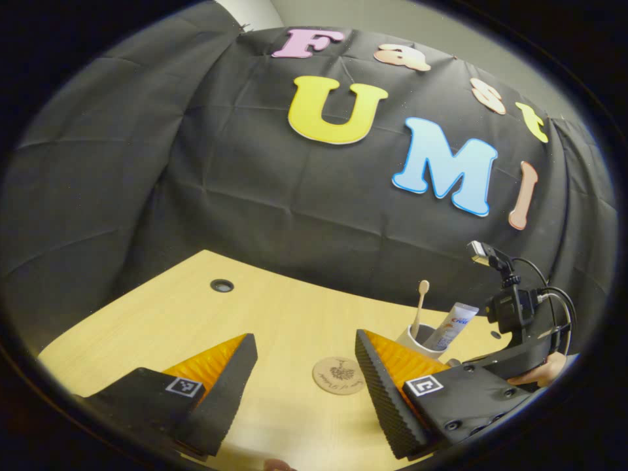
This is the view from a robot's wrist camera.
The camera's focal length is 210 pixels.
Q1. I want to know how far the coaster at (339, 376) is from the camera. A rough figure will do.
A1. 0.29 m

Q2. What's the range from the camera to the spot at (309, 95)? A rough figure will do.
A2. 0.67 m

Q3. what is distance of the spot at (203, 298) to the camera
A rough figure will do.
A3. 0.41 m

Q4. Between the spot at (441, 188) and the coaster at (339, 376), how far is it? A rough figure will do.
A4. 0.77 m

